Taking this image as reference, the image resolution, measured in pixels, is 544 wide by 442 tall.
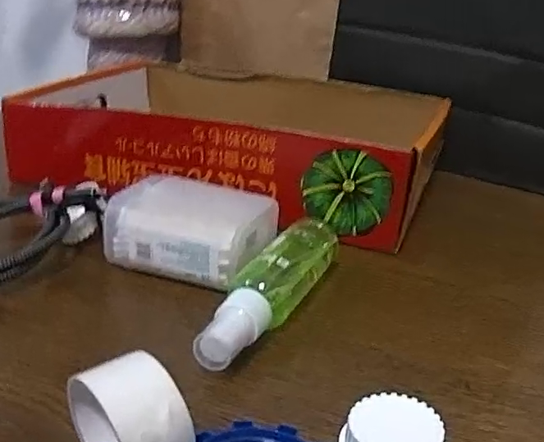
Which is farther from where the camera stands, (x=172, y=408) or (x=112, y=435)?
(x=112, y=435)

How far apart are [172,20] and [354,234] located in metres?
0.45

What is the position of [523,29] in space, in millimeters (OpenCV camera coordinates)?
(228, -189, 522)

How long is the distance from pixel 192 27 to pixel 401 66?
282mm

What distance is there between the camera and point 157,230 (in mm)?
327

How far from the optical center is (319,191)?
0.39 m

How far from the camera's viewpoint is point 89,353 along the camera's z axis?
0.893 feet

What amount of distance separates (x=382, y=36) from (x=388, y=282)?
31.8cm

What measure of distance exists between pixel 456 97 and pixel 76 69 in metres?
0.58

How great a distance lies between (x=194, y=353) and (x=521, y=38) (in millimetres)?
444

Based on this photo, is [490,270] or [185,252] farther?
[490,270]

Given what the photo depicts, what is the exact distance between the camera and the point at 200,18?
0.71m

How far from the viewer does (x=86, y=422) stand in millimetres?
206

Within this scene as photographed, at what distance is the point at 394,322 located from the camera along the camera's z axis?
1.028 feet

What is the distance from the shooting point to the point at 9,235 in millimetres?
388

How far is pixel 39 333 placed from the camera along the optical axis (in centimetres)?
28.5

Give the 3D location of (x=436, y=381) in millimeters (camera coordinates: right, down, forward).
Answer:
(76, 74, 268)

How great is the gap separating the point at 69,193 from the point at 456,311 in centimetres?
24.2

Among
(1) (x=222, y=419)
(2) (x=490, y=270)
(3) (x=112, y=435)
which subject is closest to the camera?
(3) (x=112, y=435)

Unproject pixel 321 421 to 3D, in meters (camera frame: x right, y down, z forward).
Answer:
(0.020, 0.082, 0.238)

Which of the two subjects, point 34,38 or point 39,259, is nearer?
point 39,259

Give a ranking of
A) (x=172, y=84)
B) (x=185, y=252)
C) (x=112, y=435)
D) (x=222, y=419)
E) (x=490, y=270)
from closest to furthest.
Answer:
(x=112, y=435)
(x=222, y=419)
(x=185, y=252)
(x=490, y=270)
(x=172, y=84)

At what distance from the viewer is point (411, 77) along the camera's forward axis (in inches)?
22.91
